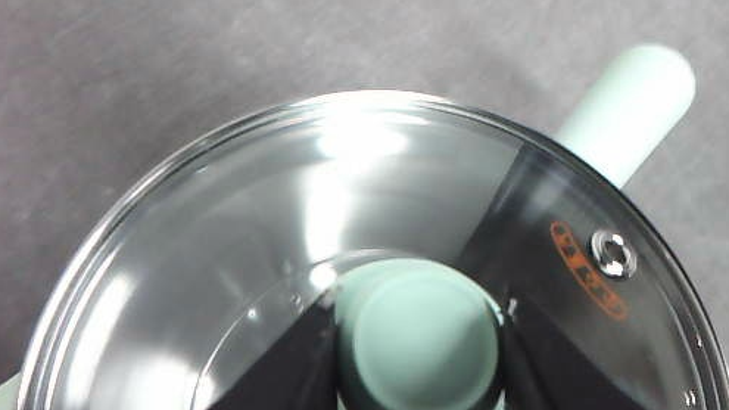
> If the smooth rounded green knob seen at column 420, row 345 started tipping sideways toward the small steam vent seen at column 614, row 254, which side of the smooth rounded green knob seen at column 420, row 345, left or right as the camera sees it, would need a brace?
Right
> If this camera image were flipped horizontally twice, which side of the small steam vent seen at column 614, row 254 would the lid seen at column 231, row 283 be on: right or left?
Left
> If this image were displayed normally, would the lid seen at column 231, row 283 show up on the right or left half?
Left
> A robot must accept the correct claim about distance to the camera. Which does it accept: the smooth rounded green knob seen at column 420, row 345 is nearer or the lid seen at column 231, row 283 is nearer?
The smooth rounded green knob is nearer
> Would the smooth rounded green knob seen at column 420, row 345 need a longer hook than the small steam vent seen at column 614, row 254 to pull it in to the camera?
No
